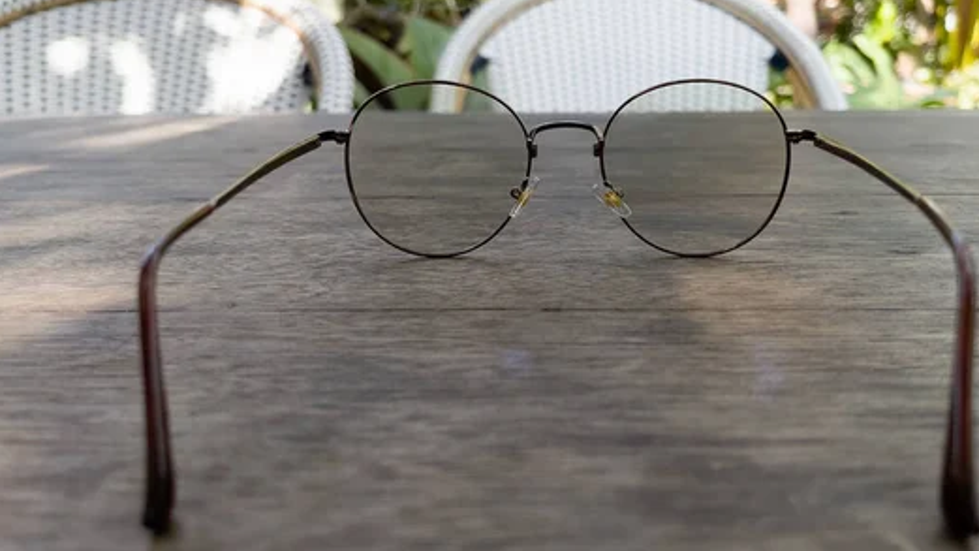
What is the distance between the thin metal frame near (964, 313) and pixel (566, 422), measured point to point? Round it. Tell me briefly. Somewhere around 7 centimetres.
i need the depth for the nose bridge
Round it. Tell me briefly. 41 centimetres, roughly.
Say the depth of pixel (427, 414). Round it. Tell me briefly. About 29 centimetres from the camera.
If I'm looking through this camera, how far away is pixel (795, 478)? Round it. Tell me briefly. Depth: 27 centimetres.
